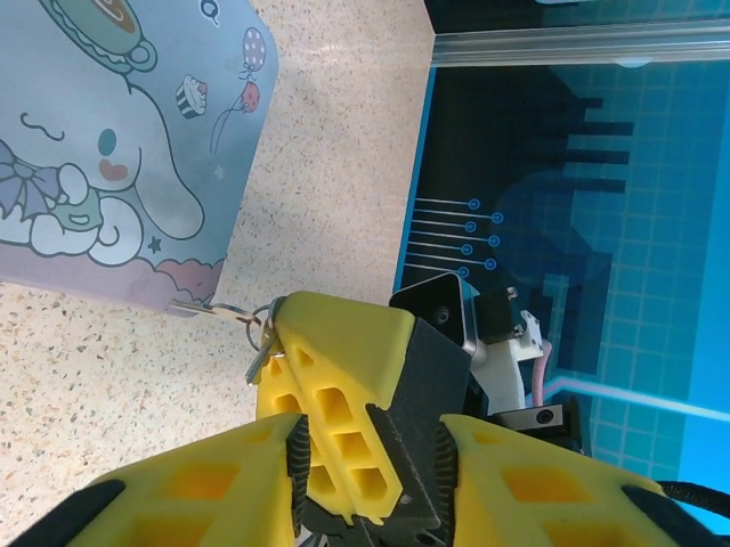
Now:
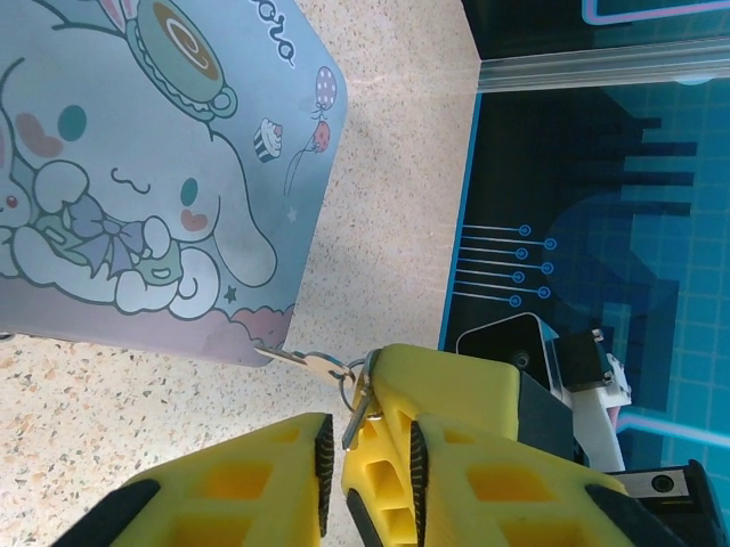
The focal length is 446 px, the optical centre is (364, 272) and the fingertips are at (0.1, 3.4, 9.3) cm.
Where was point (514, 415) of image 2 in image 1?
[403, 354]
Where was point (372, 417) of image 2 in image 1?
[275, 355]
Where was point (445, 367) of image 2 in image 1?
[345, 312]
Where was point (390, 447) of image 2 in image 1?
[292, 381]
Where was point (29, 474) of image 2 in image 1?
out of view
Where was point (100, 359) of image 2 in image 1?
[30, 313]
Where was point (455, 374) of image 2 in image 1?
[354, 318]
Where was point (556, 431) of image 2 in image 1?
[446, 365]
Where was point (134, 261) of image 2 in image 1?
[49, 205]
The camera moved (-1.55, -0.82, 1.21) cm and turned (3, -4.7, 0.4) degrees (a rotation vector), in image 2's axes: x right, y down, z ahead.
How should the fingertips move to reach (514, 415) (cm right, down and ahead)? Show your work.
Same point in image 1: (403, 354)
Lens distortion: small
Corrected for the turn = (403, 354) rotated by (-3, 4.7, -0.4) degrees = (442, 379)
Disparity in x = 442 - 514 = -72 px
Pixels from centre = 442 - 364 = 78 px
Depth = (focal length * move right - pixels from centre * move ahead) / disparity = (446 * (-1.55) - 78 * 1.21) / (-72) = (-691.3 - 94.38) / (-72) = -785.68 / (-72) = 10.9 cm
Right of the camera = (x - centre x) * depth / focal length = (514 - 364) * 10.9 / 446 = 3.7 cm
Down from the camera = (y - centre y) * depth / focal length = (415 - 272) * 10.9 / 446 = 3.5 cm
Offset = (right, down, depth) - fingertips = (3.7, 3.5, 10.9) - (0.1, 3.4, 9.3) = (3.6, 0.1, 1.6) cm
Would closing now pinch that exact spot? maybe
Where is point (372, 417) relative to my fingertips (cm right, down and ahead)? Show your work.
Same point in image 1: (275, 355)
Lens distortion: small
Corrected for the turn = (275, 355) rotated by (-3, 4.7, -0.4) degrees = (312, 379)
Disparity in x = 312 - 372 = -60 px
Pixels from centre = 312 - 364 = -52 px
Depth = (focal length * move right - pixels from centre * move ahead) / disparity = (446 * (-1.55) - (-52) * 1.21) / (-60) = (-691.3 - (-62.92)) / (-60) = -628.38 / (-60) = 10.5 cm
Right of the camera = (x - centre x) * depth / focal length = (372 - 364) * 10.5 / 446 = 0.2 cm
Down from the camera = (y - centre y) * depth / focal length = (417 - 272) * 10.5 / 446 = 3.4 cm
Offset = (right, down, depth) - fingertips = (0.2, 3.4, 10.5) - (0.1, 3.4, 9.3) = (0.1, 0.0, 1.2) cm
Would closing now pinch that exact spot? maybe
